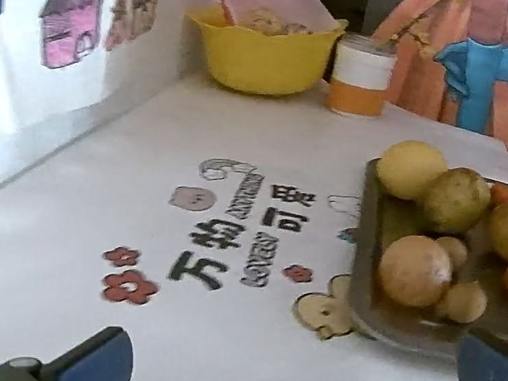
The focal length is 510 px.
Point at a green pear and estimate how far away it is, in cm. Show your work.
Pixel: (454, 200)
Edge pixels: (434, 179), (475, 225)
Apparent size = sqrt((475 - 434)**2 + (225 - 179)**2) = 62 px
Actual size ~ 5.1 cm
Distance from the camera = focal length * actual size / apparent size = 510 * 5.1 / 62 = 42.0 cm
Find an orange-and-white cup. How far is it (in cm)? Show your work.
Pixel: (360, 75)
Edge pixels: (351, 114), (369, 37)
Apparent size = sqrt((369 - 351)**2 + (114 - 37)**2) = 79 px
Actual size ~ 10.8 cm
Distance from the camera = focal length * actual size / apparent size = 510 * 10.8 / 79 = 69.7 cm
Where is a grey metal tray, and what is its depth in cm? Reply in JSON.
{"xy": [370, 281], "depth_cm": 30.3}
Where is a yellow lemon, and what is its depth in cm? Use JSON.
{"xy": [412, 169], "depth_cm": 43.8}
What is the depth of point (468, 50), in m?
0.95
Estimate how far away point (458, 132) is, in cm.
74.4
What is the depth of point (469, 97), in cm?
99.2
